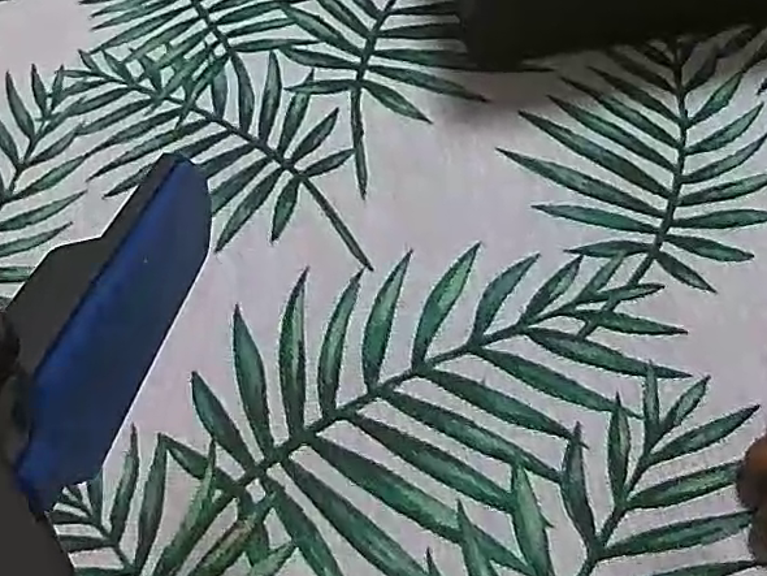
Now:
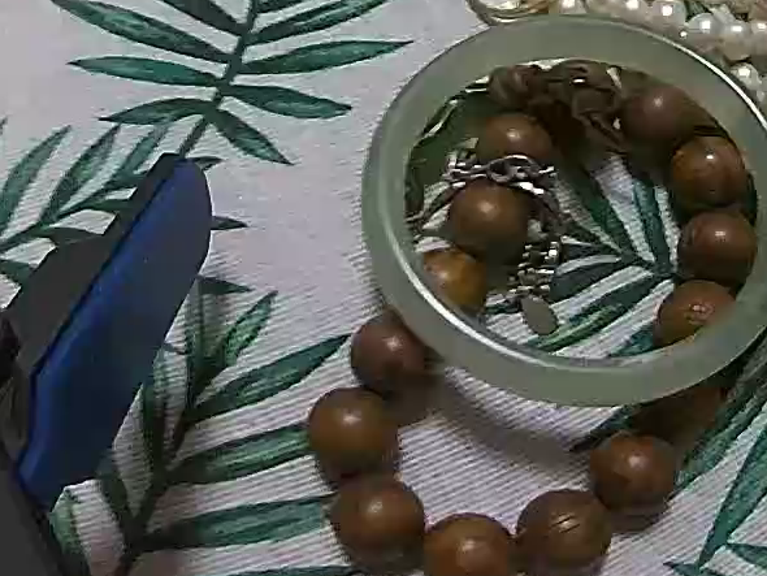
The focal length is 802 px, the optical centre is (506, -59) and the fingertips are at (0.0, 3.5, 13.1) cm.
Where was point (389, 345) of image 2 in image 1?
out of view
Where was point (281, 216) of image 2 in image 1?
[710, 326]
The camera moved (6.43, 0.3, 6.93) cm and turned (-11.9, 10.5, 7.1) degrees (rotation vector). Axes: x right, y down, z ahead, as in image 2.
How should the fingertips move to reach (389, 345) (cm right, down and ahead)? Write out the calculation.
Same point in image 1: out of view, so can't triangulate
Depth ≈ 10.7 cm
Right of the camera ≈ -1.7 cm
Down from the camera ≈ 6.0 cm
From the fingertips = (right, down, depth) - fingertips = (-1.7, 6.0, 10.7) - (0.0, 3.5, 13.1) = (-1.7, 2.5, -2.4) cm
Between the fingers? no
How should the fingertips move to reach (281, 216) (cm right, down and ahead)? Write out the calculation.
Same point in image 1: (710, 326)
Lens distortion: too large to triangulate
Depth ≈ 13.1 cm
Right of the camera ≈ -4.0 cm
Down from the camera ≈ 4.8 cm
From the fingertips = (right, down, depth) - fingertips = (-4.0, 4.8, 13.1) - (0.0, 3.5, 13.1) = (-4.0, 1.3, 0.0) cm
Between the fingers? maybe
